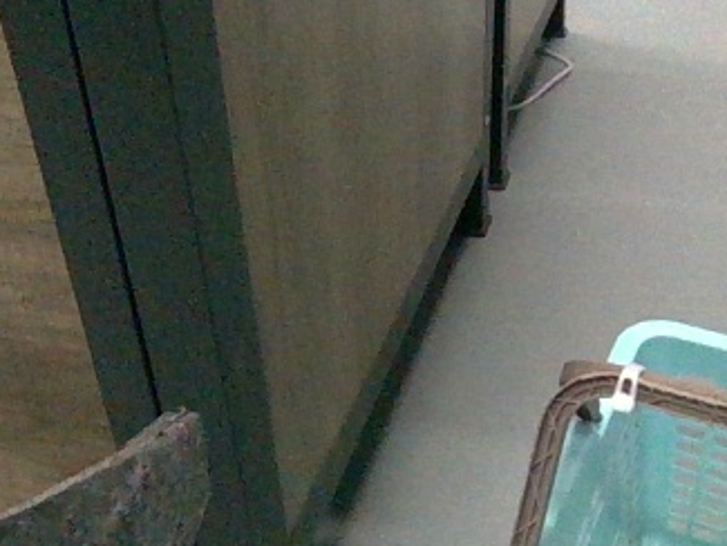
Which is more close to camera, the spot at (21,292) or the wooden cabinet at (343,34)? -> The spot at (21,292), by the look of it.
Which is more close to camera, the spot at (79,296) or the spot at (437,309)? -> The spot at (79,296), by the look of it.
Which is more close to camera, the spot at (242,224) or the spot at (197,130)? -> The spot at (197,130), by the look of it.
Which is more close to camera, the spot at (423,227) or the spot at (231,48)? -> The spot at (231,48), by the look of it.
